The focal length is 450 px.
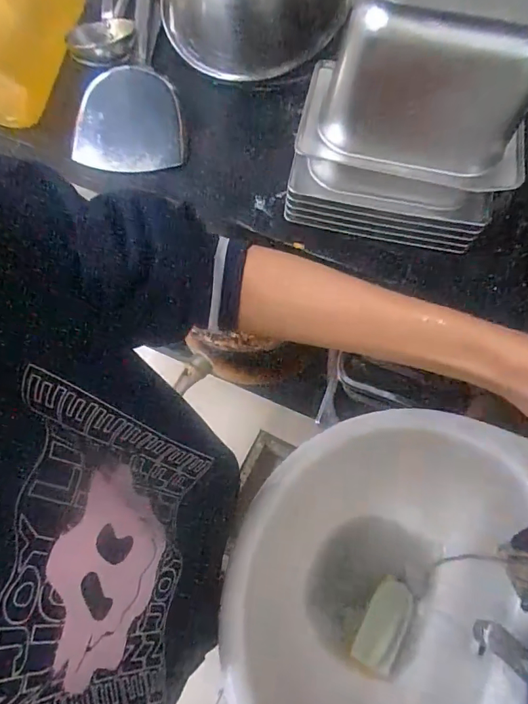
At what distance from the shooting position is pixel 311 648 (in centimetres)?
59.7

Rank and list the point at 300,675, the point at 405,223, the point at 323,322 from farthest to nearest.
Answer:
1. the point at 300,675
2. the point at 405,223
3. the point at 323,322

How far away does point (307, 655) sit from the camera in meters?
0.587

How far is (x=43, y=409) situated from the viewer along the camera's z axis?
0.942 feet

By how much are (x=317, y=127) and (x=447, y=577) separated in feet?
2.072

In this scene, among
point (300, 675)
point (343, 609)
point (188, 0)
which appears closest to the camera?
point (188, 0)

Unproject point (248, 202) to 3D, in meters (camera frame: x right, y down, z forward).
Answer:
(-0.017, -0.154, 0.475)

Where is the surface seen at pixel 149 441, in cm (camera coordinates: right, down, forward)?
(-10.1, 8.0, 39.2)

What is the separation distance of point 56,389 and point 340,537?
0.545 metres

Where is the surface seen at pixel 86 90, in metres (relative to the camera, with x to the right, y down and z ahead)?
(-0.185, -0.272, 0.473)

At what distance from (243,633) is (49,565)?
1.257ft

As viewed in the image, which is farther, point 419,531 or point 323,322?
point 419,531

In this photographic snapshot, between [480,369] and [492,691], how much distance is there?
0.467 meters

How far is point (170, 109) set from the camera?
0.479m

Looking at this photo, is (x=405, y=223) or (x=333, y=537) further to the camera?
(x=333, y=537)

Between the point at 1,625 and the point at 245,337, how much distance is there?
66.2 cm

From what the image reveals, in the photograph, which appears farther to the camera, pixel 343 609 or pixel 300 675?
pixel 343 609

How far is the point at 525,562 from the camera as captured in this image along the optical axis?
0.538 meters

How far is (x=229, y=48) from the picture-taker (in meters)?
0.501

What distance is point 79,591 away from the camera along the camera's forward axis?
0.933 feet

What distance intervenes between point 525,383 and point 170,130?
1.356 feet

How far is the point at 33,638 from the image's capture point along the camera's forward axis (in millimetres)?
249

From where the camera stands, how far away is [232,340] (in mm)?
866
